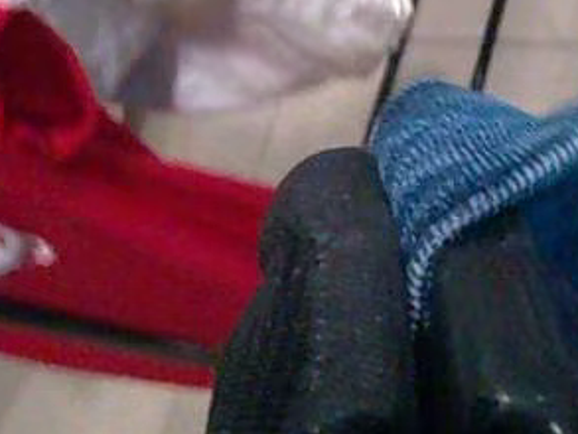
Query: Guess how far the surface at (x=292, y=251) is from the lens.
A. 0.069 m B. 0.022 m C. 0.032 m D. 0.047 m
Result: A.
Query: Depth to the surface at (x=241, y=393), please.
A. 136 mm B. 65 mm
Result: B.
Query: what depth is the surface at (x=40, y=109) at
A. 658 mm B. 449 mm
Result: B.
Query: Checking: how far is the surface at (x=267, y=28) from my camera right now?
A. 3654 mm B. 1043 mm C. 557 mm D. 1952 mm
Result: C.
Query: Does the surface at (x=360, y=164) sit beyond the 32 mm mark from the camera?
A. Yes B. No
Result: A.
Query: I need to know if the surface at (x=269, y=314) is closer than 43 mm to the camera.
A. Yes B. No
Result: B.
